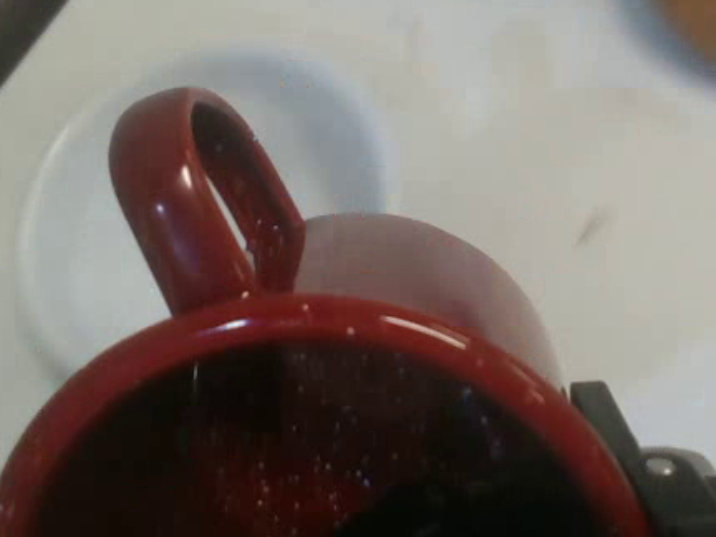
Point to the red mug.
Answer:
(305, 491)

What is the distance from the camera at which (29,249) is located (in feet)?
1.312

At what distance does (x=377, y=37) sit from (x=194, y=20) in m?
0.088

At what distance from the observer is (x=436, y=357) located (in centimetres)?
12.7

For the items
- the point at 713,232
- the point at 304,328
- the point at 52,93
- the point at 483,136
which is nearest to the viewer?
the point at 304,328

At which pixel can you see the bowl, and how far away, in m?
(80, 231), 0.408 m

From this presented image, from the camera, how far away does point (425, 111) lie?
1.350 feet

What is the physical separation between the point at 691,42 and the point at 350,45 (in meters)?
0.141

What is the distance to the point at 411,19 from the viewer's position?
1.413ft

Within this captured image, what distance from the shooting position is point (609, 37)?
0.402 m

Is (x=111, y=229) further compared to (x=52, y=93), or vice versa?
(x=52, y=93)

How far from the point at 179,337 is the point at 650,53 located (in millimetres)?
314

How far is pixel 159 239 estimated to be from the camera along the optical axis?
0.453 ft

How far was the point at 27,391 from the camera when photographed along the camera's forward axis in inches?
16.07

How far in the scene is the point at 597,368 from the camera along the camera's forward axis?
35.1 cm

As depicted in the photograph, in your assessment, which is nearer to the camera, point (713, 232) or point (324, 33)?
point (713, 232)

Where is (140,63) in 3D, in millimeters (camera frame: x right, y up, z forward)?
(-98, 92, 457)

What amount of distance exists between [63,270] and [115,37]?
0.125 metres

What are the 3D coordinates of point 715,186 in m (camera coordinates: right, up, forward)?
(0.131, 0.030, 0.365)
